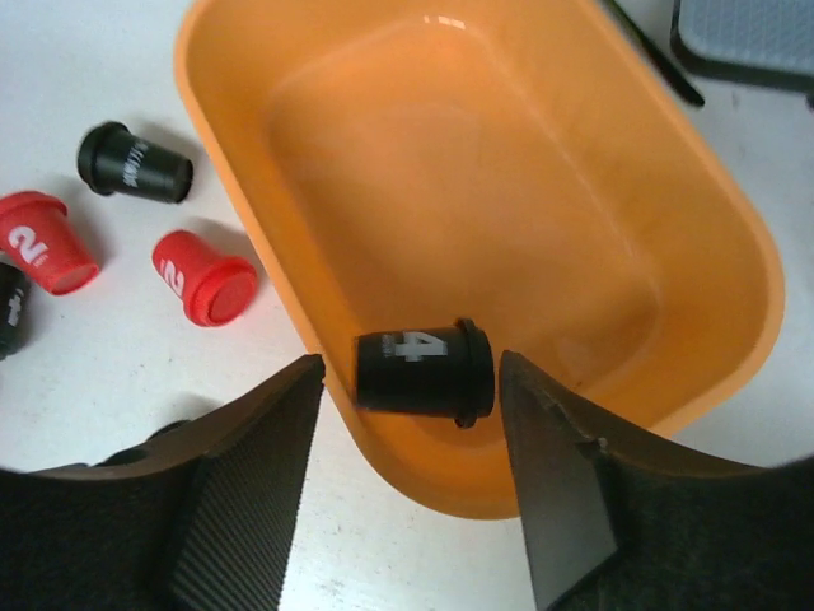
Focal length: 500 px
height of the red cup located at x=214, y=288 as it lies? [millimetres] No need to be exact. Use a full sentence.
The red cup located at x=214, y=288 rises 34 mm from the tabletop.
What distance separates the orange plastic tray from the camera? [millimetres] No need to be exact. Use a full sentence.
Along the camera's viewing axis, the orange plastic tray is 250 mm out.
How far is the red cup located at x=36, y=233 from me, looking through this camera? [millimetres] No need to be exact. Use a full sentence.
The distance between the lens and the red cup located at x=36, y=233 is 224 mm.
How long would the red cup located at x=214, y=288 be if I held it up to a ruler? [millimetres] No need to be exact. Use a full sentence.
At full length, the red cup located at x=214, y=288 measures close to 47 mm.
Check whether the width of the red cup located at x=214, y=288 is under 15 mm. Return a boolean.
False
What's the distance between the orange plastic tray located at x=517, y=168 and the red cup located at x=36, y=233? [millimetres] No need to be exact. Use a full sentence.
The segment joining the orange plastic tray located at x=517, y=168 and the red cup located at x=36, y=233 has a length of 227 mm.
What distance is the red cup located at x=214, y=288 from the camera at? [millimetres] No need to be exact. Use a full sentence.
The range from the camera to the red cup located at x=214, y=288 is 212 mm.
